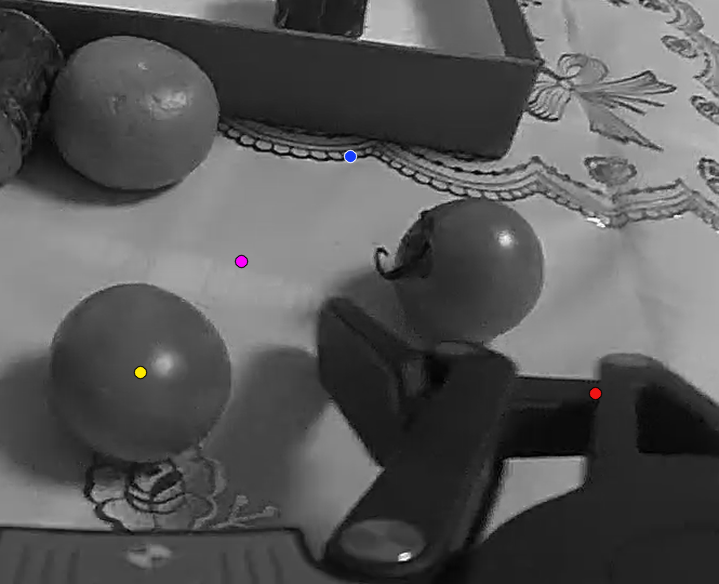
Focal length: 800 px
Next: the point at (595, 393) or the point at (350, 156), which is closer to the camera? The point at (595, 393).
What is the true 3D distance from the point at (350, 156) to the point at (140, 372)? 13.1 centimeters.
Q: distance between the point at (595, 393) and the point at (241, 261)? 11.9 centimeters.
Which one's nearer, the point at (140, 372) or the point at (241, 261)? The point at (140, 372).
